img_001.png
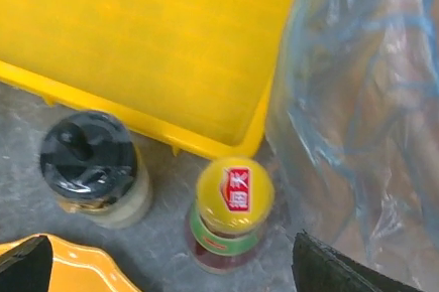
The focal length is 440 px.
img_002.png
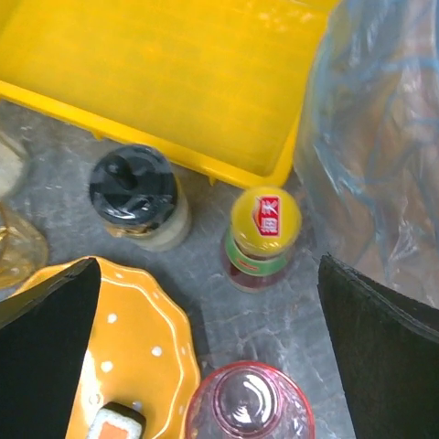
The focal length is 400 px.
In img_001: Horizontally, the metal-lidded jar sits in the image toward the left.
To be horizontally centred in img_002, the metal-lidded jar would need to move right.
